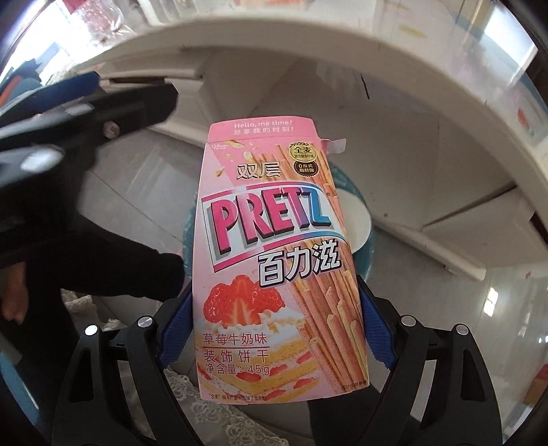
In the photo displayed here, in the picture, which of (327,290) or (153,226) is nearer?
(327,290)

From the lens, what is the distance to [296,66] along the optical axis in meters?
0.54

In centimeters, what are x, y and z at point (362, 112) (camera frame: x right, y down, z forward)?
(23.3, -30.1, 47.8)

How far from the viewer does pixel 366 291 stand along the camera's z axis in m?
0.09

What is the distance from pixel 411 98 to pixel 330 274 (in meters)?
0.16

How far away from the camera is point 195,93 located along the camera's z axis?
0.32 m

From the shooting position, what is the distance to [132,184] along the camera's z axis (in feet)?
2.00

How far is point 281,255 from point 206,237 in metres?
0.04

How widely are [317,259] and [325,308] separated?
25 mm

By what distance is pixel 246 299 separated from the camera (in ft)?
0.31

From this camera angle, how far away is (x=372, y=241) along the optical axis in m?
0.24

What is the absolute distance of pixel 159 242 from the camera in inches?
21.85

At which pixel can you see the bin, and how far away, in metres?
[346, 182], 0.257 metres

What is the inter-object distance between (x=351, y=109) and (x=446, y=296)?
598 mm

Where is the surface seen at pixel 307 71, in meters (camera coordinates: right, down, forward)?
(0.097, -0.473, 0.527)

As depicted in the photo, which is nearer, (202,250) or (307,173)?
(202,250)

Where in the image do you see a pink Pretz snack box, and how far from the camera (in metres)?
(277, 261), 0.102 metres

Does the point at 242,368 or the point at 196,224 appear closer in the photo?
the point at 242,368

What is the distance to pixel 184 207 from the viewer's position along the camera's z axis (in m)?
0.57
